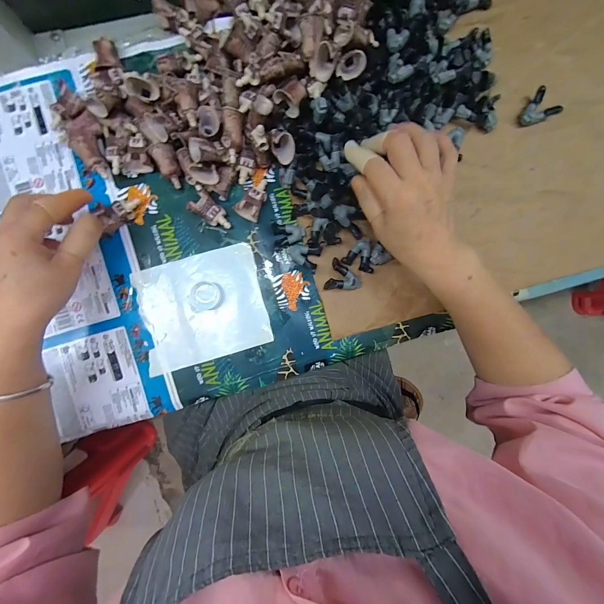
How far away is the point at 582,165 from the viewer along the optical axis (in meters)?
0.348

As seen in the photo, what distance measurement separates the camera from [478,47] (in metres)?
0.339

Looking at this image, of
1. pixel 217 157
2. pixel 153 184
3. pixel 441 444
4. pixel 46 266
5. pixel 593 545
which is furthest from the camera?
pixel 153 184

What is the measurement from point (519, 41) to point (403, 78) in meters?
0.193

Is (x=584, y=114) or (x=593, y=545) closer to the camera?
(x=593, y=545)

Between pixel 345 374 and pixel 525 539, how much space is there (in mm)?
280

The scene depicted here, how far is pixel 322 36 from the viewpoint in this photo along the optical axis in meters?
0.295

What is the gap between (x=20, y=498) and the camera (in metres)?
0.243

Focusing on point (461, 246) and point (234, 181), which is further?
point (234, 181)

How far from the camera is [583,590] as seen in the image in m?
0.138

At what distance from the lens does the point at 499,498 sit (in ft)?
0.586

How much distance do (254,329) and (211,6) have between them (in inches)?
14.43

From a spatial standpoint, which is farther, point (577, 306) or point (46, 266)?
point (577, 306)

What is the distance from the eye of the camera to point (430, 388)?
3.464 ft

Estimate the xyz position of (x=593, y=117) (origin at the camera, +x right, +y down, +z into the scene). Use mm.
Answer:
(361, -229, 348)

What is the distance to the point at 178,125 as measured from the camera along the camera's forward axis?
0.310 m

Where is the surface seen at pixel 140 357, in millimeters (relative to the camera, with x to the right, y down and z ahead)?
(-187, 64, 325)

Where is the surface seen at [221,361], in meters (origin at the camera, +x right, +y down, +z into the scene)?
(-0.093, 0.069, 0.325)

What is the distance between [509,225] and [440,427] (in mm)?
899

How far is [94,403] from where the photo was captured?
321 millimetres

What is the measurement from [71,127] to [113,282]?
0.172 m

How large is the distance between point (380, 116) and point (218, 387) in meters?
0.361

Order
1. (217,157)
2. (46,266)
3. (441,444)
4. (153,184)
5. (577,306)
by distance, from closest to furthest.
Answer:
1. (441,444)
2. (46,266)
3. (217,157)
4. (153,184)
5. (577,306)
